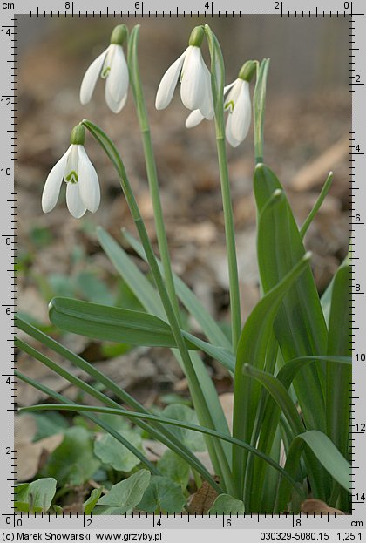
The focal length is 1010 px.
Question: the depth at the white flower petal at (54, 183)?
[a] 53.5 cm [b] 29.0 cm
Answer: b

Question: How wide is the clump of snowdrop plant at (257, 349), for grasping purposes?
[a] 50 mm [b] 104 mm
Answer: b

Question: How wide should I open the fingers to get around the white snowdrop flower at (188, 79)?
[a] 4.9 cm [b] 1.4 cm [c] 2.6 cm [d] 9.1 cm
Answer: b

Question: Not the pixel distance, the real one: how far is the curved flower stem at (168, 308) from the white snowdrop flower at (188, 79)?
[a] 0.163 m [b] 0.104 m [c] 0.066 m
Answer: c

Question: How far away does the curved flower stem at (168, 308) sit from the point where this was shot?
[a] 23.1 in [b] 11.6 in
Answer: b

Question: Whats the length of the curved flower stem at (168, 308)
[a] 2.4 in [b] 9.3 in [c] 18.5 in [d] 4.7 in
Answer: d

